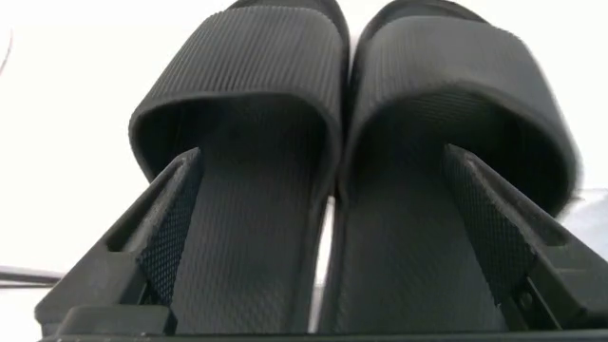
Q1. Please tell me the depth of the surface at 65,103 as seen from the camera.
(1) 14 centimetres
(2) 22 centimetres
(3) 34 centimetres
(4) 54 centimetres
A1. 2

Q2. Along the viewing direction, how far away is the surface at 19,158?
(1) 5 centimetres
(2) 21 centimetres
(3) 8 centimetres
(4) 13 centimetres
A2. 2

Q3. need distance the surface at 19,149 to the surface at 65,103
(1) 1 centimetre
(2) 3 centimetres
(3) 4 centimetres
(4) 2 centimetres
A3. 3

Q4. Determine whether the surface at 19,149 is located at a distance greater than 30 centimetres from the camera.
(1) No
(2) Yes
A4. 1

